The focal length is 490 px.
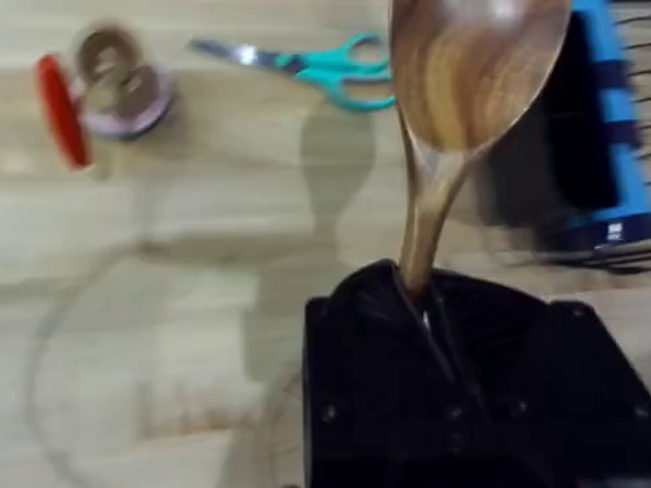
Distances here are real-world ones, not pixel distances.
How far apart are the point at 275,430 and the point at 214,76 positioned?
328mm

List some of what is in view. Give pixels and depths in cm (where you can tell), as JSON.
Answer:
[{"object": "black cutlery holder", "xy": [545, 151], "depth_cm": 37.7}, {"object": "brown wooden spoon", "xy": [471, 82]}]

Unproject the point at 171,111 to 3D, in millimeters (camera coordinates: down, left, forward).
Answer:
(-122, 142, 449)

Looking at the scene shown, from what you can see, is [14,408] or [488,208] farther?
[488,208]

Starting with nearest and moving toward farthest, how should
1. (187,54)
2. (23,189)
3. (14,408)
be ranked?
(14,408) < (23,189) < (187,54)

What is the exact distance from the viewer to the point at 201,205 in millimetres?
442

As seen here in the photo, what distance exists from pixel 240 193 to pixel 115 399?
207mm

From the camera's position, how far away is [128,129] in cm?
42.3

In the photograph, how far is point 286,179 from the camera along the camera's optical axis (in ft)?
1.52

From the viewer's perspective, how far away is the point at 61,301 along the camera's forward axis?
0.40 metres

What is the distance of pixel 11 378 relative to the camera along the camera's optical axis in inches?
15.10

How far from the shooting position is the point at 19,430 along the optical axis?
1.243 feet

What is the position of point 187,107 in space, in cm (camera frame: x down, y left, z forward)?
(-12.6, 12.8, 45.3)

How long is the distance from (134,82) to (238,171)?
0.386ft

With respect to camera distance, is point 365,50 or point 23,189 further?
point 365,50

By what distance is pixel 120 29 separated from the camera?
369 mm

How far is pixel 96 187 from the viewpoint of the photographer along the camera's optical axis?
42.3 centimetres
